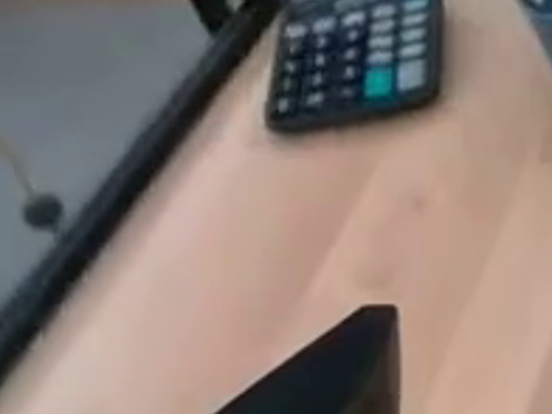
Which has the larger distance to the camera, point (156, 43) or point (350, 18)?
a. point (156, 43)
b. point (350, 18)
a.
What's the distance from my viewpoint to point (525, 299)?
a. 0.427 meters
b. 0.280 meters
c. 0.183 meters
a.
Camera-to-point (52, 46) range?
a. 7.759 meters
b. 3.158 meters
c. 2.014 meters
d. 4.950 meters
b.
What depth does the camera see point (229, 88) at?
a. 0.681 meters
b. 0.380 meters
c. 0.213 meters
a.
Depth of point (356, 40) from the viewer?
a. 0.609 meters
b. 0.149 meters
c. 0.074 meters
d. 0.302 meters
a.
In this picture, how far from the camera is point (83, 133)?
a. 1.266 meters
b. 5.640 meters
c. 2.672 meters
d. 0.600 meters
c.
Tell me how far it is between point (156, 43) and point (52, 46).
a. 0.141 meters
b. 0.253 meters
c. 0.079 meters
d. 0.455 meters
d.
